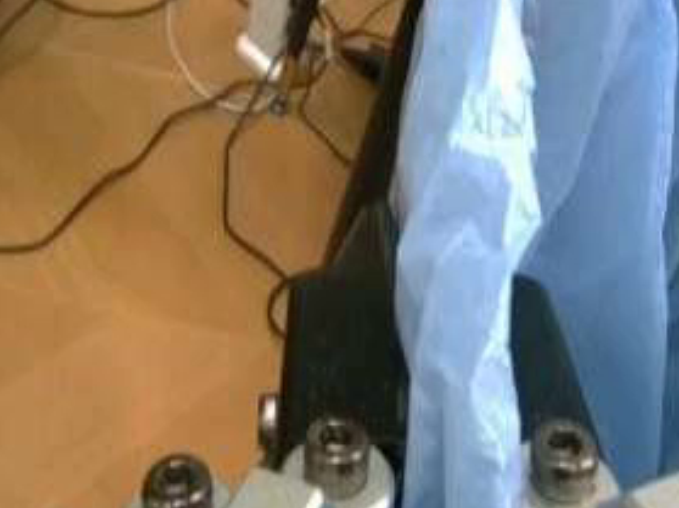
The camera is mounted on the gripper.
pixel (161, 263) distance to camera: 1106 millimetres
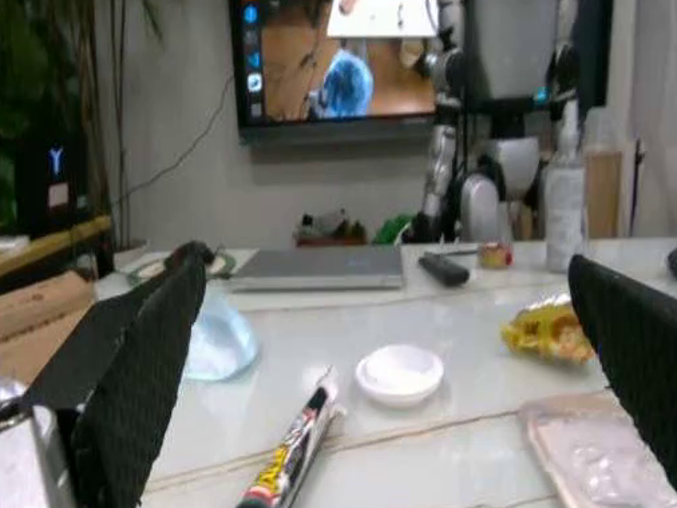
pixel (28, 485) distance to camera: 63 millimetres
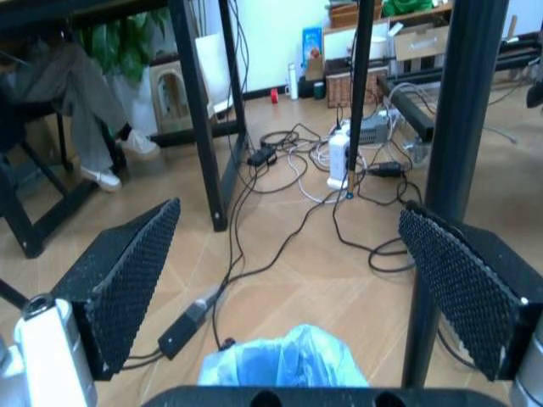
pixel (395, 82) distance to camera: 1751 millimetres
